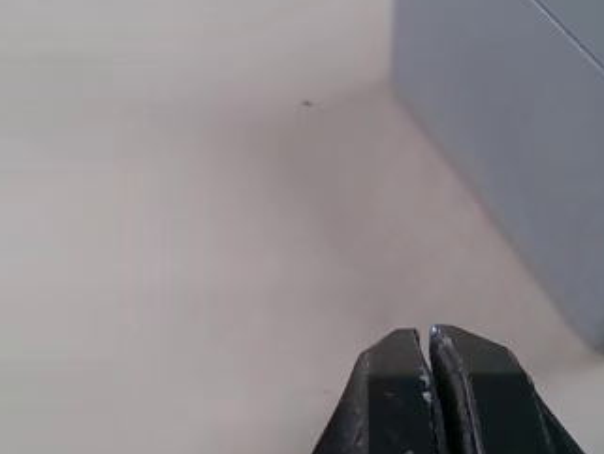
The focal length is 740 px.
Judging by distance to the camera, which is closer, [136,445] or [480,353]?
[480,353]

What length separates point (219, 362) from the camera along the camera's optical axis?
0.114 m

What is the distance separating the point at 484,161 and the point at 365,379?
6.4cm

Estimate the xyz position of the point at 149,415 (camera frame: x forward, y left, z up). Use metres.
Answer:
(0.108, 0.022, -0.028)

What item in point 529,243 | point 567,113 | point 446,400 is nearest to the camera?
point 446,400

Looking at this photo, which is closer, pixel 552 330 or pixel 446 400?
pixel 446 400

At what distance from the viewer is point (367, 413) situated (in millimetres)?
70

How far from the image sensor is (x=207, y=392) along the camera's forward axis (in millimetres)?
111

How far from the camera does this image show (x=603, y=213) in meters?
0.101

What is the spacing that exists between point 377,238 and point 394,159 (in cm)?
1.9

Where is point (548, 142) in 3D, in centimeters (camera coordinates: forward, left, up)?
(10.6, -3.6, 1.2)

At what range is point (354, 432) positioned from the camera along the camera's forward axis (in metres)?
0.070

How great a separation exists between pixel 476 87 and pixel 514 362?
0.054 meters

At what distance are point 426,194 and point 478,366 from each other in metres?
0.060

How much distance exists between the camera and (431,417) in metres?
0.070

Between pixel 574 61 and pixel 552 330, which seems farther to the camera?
pixel 552 330

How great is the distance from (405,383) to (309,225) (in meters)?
0.059

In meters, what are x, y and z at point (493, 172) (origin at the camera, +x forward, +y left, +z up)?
(0.126, -0.033, 0.009)

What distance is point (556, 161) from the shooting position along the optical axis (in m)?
0.107

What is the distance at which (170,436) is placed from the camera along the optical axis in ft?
0.348

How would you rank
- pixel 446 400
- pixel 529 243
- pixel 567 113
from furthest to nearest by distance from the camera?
pixel 529 243 → pixel 567 113 → pixel 446 400

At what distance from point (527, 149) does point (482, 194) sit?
0.83 inches

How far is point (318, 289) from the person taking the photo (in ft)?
0.403
